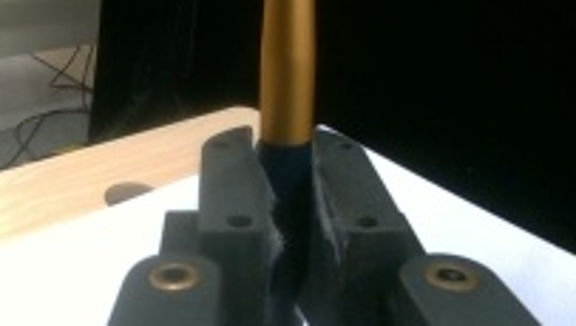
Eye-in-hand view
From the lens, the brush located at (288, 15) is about 91 millimetres away.
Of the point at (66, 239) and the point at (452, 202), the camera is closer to the point at (66, 239).
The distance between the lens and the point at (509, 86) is 1190 millimetres.
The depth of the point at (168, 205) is 456 millimetres.
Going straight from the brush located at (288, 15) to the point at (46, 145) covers 1823 millimetres.
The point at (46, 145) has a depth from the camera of 1765 millimetres.
